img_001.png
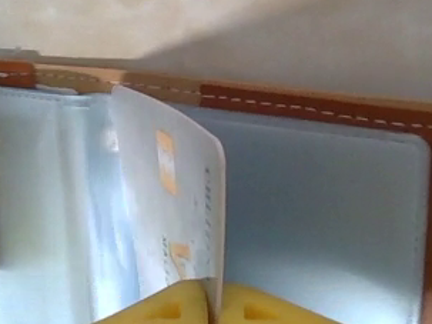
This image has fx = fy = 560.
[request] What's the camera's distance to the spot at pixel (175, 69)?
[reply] 0.119 metres
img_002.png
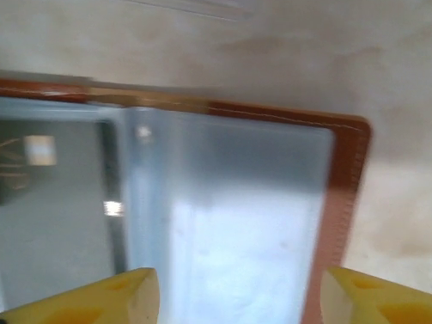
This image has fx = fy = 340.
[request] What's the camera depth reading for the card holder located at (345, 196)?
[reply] 0.136 metres
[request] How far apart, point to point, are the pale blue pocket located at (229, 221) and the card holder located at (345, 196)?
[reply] 0.049 metres
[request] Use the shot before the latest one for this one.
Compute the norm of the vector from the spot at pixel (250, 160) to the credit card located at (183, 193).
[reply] 0.022 metres
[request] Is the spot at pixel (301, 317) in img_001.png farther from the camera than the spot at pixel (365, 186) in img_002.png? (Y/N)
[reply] N
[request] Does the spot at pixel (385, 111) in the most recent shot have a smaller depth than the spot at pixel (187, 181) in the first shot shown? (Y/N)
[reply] N
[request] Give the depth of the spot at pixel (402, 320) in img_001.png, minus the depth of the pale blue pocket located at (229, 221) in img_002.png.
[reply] -0.025 metres
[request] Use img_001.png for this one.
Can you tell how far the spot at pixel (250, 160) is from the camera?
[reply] 0.117 metres
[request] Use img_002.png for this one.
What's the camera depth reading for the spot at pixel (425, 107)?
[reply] 0.123 metres
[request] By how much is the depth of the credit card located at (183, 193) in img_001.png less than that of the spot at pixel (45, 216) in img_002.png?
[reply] 0.039 metres
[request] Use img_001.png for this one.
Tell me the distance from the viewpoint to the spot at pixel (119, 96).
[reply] 0.120 metres
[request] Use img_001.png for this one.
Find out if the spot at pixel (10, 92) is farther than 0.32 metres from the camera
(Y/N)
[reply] N
